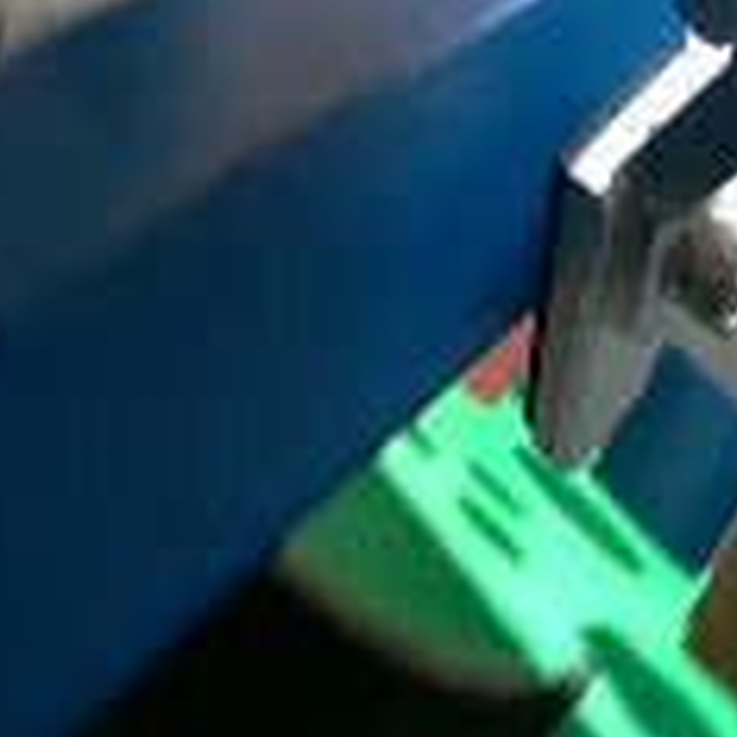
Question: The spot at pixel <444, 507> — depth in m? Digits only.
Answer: 0.219

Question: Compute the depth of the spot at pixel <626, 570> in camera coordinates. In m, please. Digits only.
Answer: 0.294

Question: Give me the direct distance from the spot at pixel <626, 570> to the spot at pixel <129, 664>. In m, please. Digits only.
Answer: 0.226

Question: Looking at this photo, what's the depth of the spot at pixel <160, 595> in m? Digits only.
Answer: 0.093

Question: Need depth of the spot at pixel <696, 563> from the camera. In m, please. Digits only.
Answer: 0.358

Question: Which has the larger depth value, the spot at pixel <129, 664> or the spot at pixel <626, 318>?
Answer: spot at pixel <626, 318>

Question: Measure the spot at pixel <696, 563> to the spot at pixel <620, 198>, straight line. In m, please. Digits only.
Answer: 0.271

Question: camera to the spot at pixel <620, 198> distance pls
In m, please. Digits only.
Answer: 0.112

